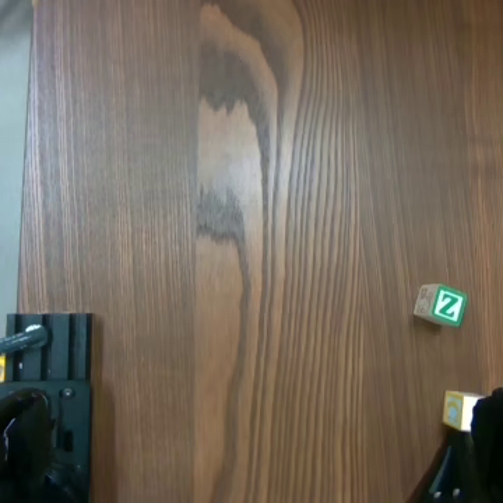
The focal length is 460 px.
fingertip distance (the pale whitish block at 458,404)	0.370 m.
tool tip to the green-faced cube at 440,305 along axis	0.267 m.
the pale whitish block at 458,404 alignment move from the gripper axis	Right by 0.171 m, down by 0.229 m.
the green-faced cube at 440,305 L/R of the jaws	Right.
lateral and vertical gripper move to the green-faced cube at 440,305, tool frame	Right by 0.151 m, down by 0.145 m.
